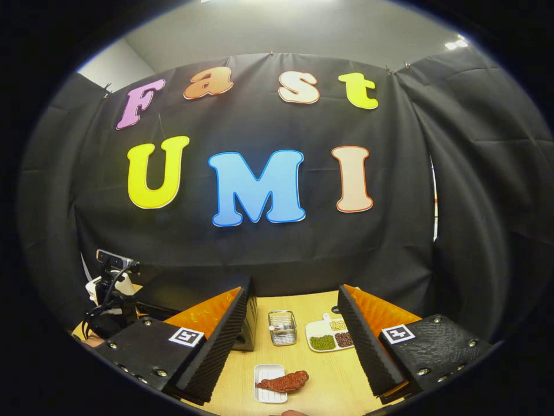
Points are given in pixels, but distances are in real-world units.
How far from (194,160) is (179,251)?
1.300 feet

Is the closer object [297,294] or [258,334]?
[258,334]

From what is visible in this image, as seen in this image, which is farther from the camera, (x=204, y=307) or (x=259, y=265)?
(x=259, y=265)

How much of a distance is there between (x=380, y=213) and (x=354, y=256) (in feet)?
0.770

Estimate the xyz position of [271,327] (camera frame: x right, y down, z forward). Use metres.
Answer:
(-0.022, 0.374, 0.415)

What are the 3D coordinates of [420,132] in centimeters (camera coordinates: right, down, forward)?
(72.2, -45.0, 65.3)

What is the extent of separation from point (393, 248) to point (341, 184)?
40.5 cm

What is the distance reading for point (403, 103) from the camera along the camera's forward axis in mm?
660

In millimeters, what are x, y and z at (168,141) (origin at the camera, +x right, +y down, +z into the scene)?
(-431, -298, 597)

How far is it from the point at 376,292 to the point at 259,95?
1.101 m

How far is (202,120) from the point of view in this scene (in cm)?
61.0

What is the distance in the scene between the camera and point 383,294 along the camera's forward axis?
2.176 feet

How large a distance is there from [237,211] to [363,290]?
26.23 inches

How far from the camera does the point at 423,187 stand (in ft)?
2.209

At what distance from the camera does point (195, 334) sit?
6.5 cm

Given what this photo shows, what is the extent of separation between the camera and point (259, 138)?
2.105ft

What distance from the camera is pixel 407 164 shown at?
26.62 inches

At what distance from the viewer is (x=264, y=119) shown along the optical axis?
638 mm

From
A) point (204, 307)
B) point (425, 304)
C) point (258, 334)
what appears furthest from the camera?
point (425, 304)

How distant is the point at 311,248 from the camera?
682 millimetres

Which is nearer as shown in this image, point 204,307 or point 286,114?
point 204,307

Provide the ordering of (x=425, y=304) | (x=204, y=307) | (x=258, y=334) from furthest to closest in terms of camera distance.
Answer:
1. (x=425, y=304)
2. (x=258, y=334)
3. (x=204, y=307)

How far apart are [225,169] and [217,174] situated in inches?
1.41
